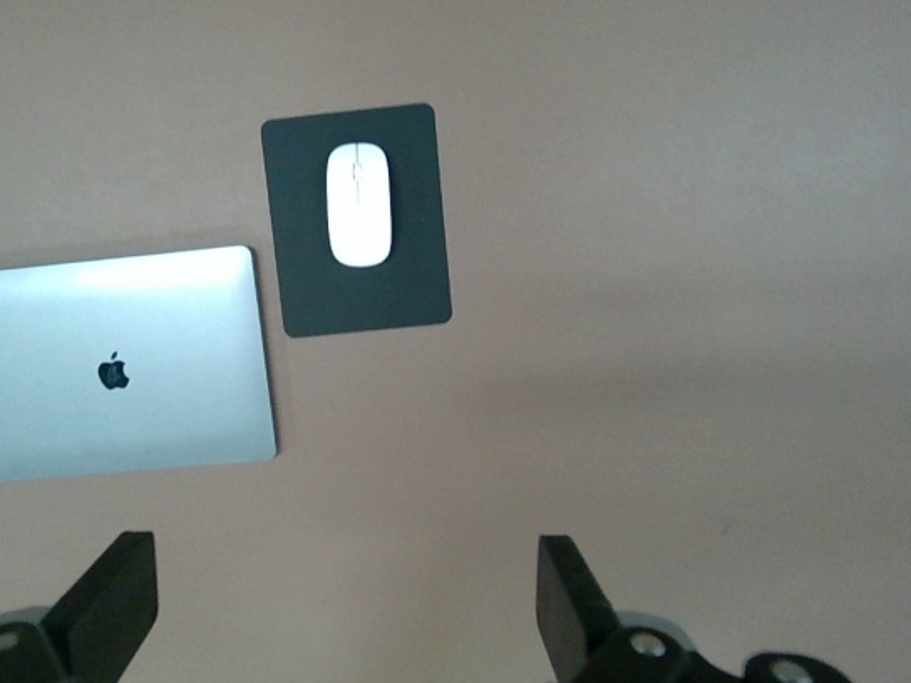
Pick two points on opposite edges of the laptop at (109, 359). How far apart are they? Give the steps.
True size: about 21.2 cm
Opposite edges: (100, 259), (121, 471)
Size in the image = sqrt((121 - 100)^2 + (471 - 259)^2) = 213 px
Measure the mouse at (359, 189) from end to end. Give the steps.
True size: about 11.4 cm
Opposite edges: (359, 143), (359, 267)
Size in the image = 267 - 143 = 124 px
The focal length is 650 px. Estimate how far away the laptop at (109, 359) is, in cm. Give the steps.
Depth = focal length * true size / size in the image = 650 * 21.2 / 213 = 64.7 cm
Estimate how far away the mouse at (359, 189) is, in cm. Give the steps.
Depth = focal length * true size / size in the image = 650 * 11.4 / 124 = 59.8 cm
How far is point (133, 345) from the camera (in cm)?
63.0
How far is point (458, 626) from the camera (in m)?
0.675
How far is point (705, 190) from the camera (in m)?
0.613
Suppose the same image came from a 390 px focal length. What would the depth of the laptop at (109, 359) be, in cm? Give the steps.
Depth = focal length * true size / size in the image = 390 * 21.2 / 213 = 38.8 cm
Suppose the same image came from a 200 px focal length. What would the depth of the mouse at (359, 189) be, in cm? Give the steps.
Depth = focal length * true size / size in the image = 200 * 11.4 / 124 = 18.4 cm
